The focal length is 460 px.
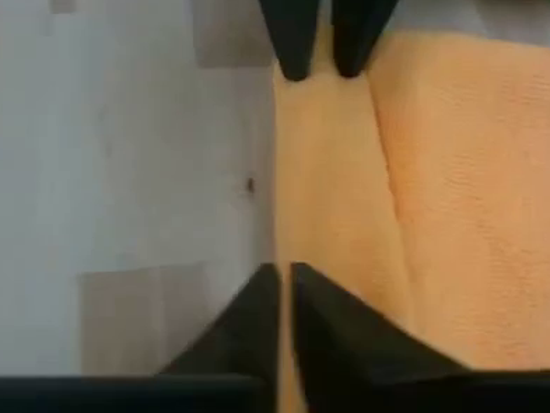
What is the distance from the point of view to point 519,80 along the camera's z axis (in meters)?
0.196

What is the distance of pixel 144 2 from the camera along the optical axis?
0.175 m

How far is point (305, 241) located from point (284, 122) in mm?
45

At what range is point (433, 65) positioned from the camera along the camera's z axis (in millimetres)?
188

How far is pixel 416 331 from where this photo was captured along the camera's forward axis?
0.147m

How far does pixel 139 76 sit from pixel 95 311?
0.085 m

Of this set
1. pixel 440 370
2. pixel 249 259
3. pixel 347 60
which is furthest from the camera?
pixel 347 60

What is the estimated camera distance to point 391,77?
0.183 metres

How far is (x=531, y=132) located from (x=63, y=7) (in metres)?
0.189

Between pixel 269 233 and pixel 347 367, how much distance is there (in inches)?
3.12

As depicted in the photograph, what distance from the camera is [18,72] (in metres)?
0.151

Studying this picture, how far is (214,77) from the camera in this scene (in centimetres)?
17.0

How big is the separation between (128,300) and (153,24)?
0.348 feet

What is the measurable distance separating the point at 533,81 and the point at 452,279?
3.90 inches

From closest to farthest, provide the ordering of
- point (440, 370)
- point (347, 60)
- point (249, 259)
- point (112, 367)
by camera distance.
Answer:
point (440, 370) → point (112, 367) → point (249, 259) → point (347, 60)

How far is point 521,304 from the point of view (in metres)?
0.160

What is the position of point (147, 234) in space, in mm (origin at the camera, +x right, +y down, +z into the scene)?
(-41, 9, 142)

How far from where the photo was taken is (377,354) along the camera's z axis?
6.7 cm

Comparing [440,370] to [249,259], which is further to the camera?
[249,259]

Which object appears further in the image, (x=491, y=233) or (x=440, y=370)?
(x=491, y=233)

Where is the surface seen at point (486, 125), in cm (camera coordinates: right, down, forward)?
(8.3, -3.2, 18.5)

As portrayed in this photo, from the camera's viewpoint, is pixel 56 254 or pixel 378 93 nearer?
pixel 56 254

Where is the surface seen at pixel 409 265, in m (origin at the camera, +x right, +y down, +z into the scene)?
(0.044, 0.020, 0.155)
